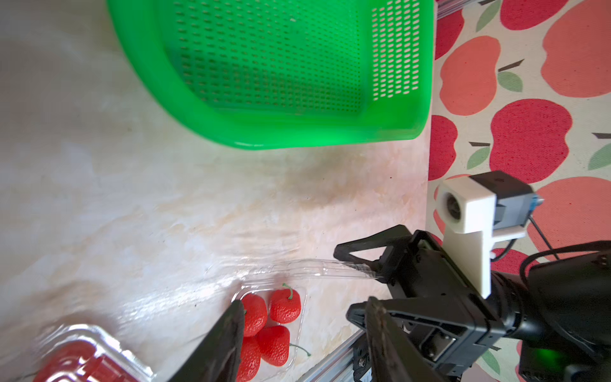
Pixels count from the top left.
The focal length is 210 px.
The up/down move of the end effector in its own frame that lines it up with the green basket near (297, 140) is 4cm up.
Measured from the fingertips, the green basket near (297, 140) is 11cm away.
